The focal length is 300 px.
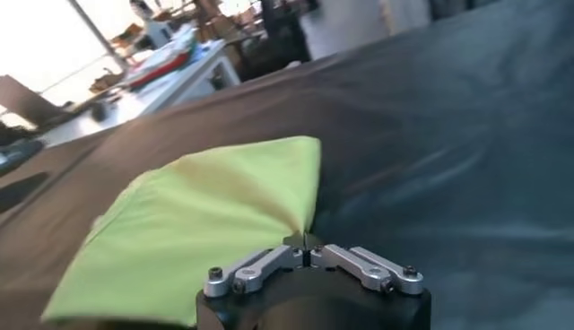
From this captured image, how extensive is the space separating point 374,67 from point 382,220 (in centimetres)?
26.5

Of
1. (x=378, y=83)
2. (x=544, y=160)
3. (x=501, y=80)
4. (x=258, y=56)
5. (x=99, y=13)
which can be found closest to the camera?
(x=544, y=160)

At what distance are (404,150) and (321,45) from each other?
10.698 feet

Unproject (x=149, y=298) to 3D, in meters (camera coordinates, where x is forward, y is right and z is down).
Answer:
(0.246, -0.117, 0.108)

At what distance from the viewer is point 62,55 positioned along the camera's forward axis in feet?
11.342

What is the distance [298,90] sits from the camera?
46.5cm

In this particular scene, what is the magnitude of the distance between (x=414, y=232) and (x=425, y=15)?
40.36 inches

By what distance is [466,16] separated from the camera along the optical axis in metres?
0.402

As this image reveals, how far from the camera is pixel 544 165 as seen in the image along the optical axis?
0.199 meters

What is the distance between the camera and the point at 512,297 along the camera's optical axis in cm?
15.4

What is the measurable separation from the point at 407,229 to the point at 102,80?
4104mm

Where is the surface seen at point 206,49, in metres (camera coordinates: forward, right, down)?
(1.148, -0.319, -0.469)

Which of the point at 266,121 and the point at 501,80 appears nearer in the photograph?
the point at 501,80

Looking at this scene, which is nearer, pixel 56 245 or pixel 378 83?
pixel 378 83

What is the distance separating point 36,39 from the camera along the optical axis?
10.660ft

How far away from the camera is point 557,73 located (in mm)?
256

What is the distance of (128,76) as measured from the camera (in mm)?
1096

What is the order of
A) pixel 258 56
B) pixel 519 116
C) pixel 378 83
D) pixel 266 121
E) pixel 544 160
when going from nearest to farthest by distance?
1. pixel 544 160
2. pixel 519 116
3. pixel 378 83
4. pixel 266 121
5. pixel 258 56

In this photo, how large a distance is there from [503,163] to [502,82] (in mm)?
109

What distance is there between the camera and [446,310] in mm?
163

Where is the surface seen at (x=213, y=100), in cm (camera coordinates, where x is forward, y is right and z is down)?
(60.9, -15.6, -14.3)

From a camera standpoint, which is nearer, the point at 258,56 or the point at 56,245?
the point at 56,245

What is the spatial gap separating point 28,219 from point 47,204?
0.040 metres
